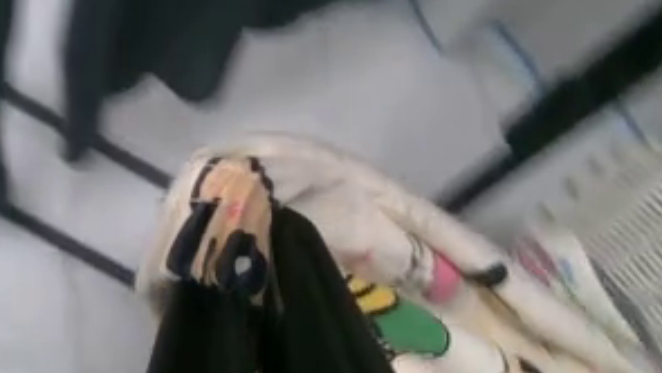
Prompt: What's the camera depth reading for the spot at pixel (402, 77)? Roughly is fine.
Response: In this image, the depth of the spot at pixel (402, 77) is roughly 1207 mm.

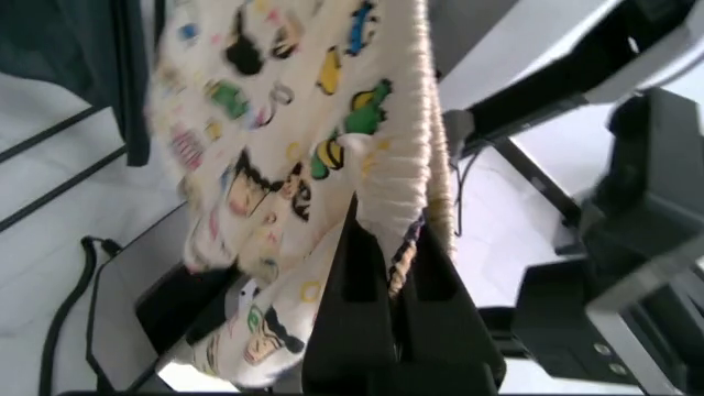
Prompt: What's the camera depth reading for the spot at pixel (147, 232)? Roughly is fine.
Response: In this image, the depth of the spot at pixel (147, 232) is roughly 729 mm.

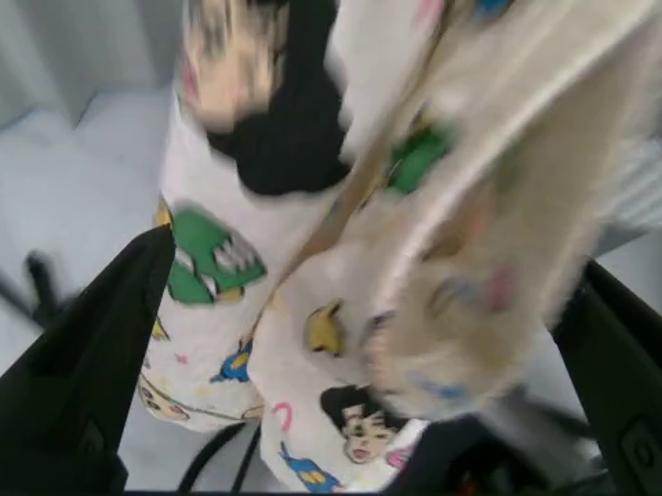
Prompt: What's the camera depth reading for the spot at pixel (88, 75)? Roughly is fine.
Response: In this image, the depth of the spot at pixel (88, 75) is roughly 1069 mm.

